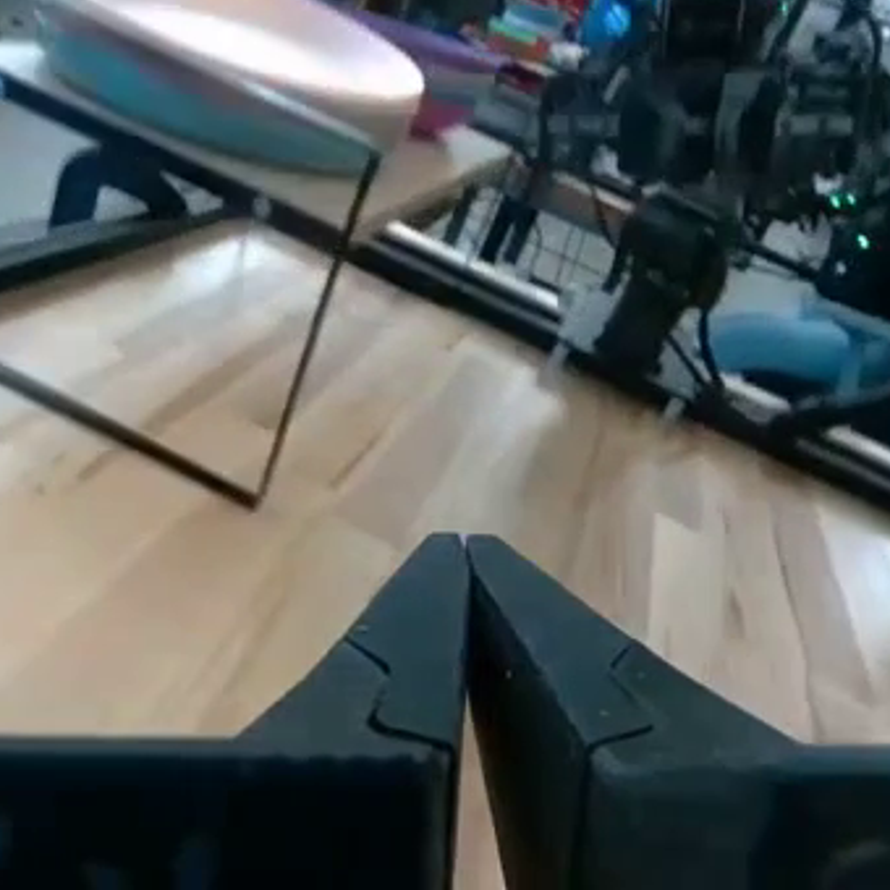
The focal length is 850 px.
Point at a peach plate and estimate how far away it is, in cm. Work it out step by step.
Position in the image: (166, 24)
Edges: (55, 2), (410, 120)
Apparent size = √((410 − 55)² + (120 − 2)²) = 374 px
Actual size ≈ 15.8 cm
Distance = focal length × actual size / apparent size = 850 × 15.8 / 374 = 35.9 cm
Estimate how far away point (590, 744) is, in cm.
6.1
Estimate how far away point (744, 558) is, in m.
0.548
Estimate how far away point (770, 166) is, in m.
0.501
